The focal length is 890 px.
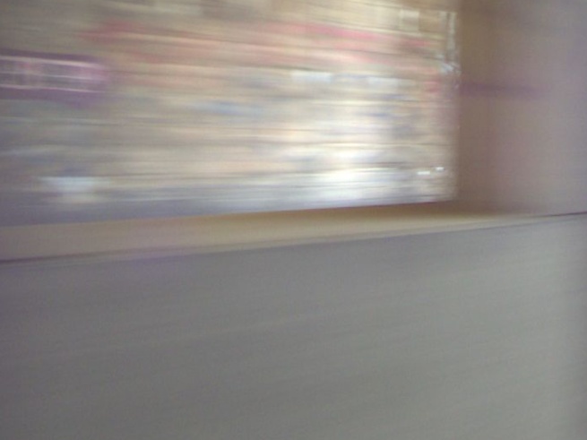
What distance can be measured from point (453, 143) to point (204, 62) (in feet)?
22.5

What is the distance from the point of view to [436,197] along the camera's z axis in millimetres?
3307

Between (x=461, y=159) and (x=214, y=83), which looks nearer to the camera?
(x=461, y=159)

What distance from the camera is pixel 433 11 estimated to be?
3264 millimetres

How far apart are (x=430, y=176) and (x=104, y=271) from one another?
5109 millimetres

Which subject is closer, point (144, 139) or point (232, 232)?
point (144, 139)

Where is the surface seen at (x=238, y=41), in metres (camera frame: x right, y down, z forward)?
(-0.63, -1.96, 10.02)

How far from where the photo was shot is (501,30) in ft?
10.1

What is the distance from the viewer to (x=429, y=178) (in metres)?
3.33

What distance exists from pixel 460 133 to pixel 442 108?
0.12 metres

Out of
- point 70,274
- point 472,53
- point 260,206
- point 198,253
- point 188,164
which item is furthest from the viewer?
point 188,164

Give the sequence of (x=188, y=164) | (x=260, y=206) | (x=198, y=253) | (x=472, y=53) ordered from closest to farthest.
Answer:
(x=260, y=206) → (x=472, y=53) → (x=198, y=253) → (x=188, y=164)

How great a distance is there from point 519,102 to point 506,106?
2.3 inches

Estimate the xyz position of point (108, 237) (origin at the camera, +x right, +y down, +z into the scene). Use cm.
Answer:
(-190, 17, 915)

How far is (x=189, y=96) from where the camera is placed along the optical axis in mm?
9677

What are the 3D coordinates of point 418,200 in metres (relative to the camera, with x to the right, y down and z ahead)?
(0.45, -0.07, 3.26)

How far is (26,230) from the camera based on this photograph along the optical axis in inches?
335

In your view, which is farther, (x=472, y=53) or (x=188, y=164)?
(x=188, y=164)

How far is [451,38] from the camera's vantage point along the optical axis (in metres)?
3.21

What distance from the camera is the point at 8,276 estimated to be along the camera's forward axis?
7.54m

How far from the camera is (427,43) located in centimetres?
328

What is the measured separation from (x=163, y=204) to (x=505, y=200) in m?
6.81

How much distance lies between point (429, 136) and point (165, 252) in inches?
235
